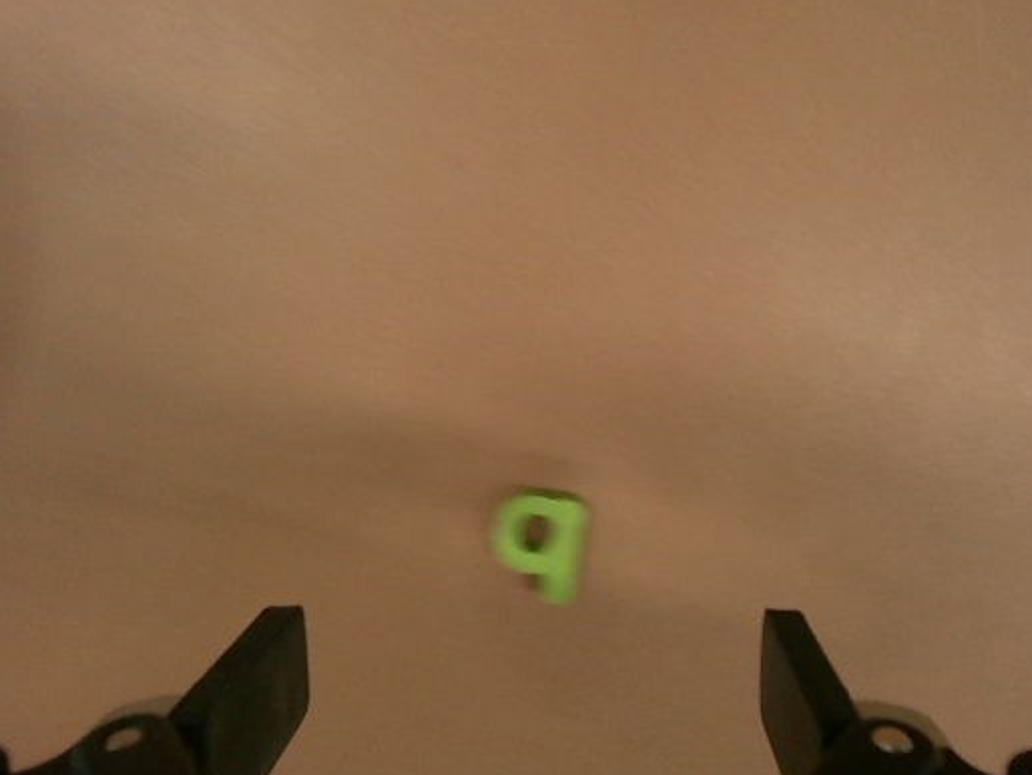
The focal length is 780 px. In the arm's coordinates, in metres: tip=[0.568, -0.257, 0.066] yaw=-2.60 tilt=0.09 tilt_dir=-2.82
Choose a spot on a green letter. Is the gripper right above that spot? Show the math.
Green letter: pixel (551, 561)
Where the gripper would land: (529, 550)
Gap right in the image ≈ 0.006 m
Gap up in the image ≈ -0.004 m
Image right, in the arm's axes = (cos(yaw), sin(yaw)) = (cos(-2.60), sin(-2.60)) = (-0.857, -0.516)
Image up, in the arm's axes = (-sin(yaw), cos(yaw)) = (0.516, -0.857)
Move = gap right × image right + gap up × image up = 0.006 × (-0.857, -0.516) + (-0.004) × (0.516, -0.857) = (-0.007, 0.000) m
New position = tip + move = (0.568, -0.257) + (-0.007, 0.000) = (0.561, -0.257) m
Length of the move = √((-0.007)² + 0.000²) = 0.007 m
Lined up (within 0.02 m)? 0.007 < 0.02, so yes
